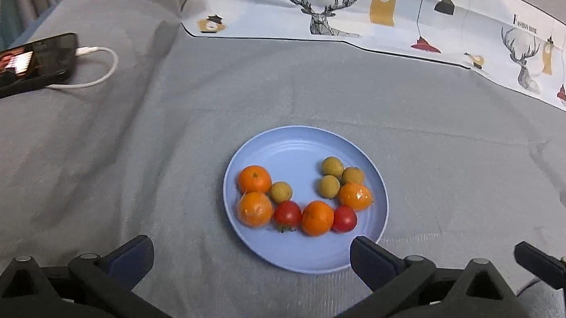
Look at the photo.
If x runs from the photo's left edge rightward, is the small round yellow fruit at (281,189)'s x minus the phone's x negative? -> No
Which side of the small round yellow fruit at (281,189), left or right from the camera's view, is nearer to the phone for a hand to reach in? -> Left
